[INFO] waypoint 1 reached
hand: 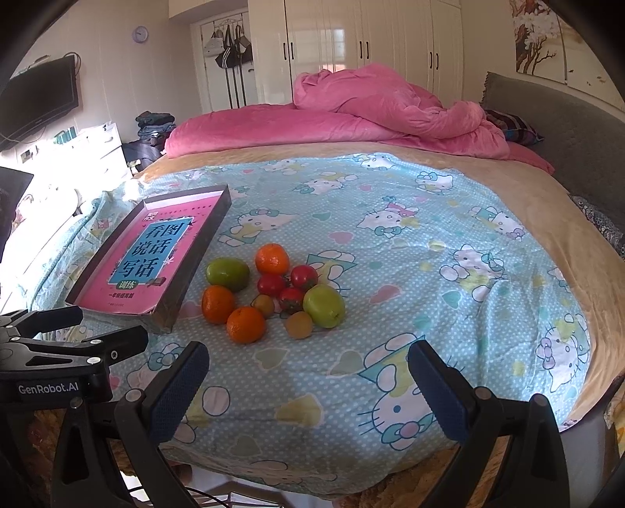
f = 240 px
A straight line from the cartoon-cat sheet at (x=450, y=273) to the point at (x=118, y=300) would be 0.452 m long.
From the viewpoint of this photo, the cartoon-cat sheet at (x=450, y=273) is 0.269 m away.
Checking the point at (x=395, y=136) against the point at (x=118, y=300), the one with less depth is the point at (x=118, y=300).
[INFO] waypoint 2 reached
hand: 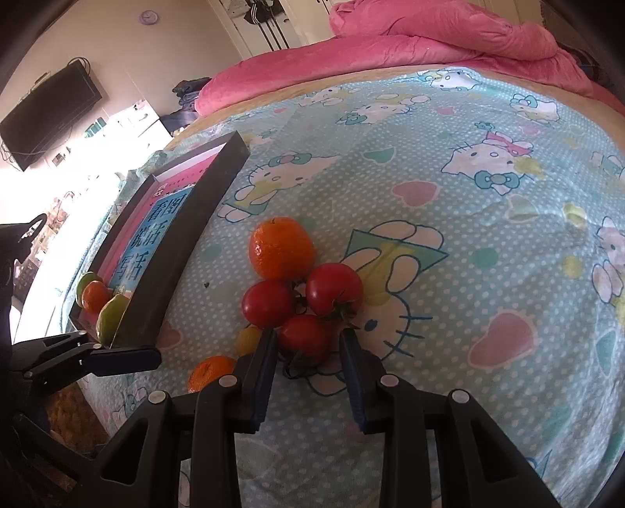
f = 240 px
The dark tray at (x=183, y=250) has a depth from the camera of 0.205 m.
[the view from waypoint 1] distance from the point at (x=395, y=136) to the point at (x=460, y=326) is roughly 0.738 m
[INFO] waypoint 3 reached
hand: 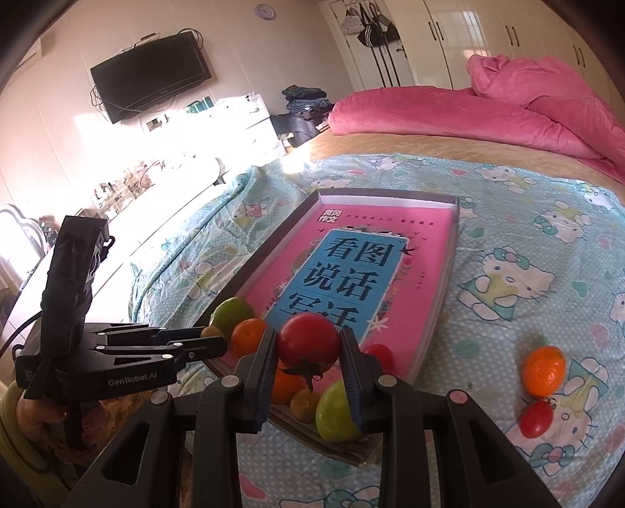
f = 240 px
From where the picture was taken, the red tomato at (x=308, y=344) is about 0.104 m away.
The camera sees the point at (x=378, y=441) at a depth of 0.118 m.
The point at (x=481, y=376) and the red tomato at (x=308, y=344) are 0.152 m apart.
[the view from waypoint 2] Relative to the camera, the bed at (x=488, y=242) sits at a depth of 0.114 m.
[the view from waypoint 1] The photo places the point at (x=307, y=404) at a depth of 0.177 m.
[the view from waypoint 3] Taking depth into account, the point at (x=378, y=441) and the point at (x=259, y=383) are 0.097 m apart.
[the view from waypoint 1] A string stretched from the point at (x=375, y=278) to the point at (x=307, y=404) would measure 0.164 m.
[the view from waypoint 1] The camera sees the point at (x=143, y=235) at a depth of 0.377 m.
